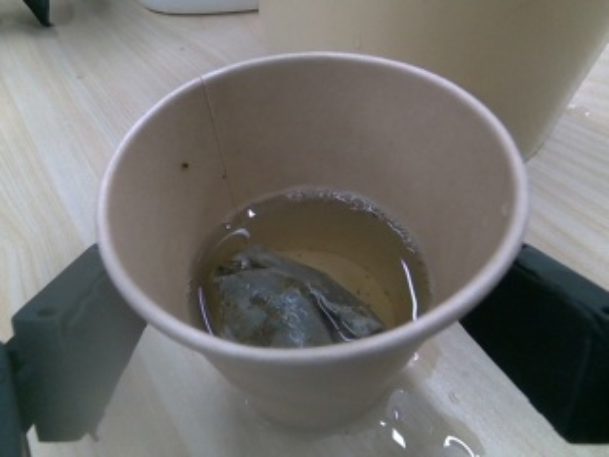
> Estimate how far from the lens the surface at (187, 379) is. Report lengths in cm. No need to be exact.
About 13 centimeters.
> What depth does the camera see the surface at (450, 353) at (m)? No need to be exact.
About 0.14 meters.
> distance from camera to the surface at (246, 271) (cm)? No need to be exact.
About 10 centimeters.
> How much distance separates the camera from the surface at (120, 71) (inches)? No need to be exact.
About 10 inches.
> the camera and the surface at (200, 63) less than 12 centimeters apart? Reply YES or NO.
NO.
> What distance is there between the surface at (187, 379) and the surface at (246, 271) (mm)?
About 58 millimeters.
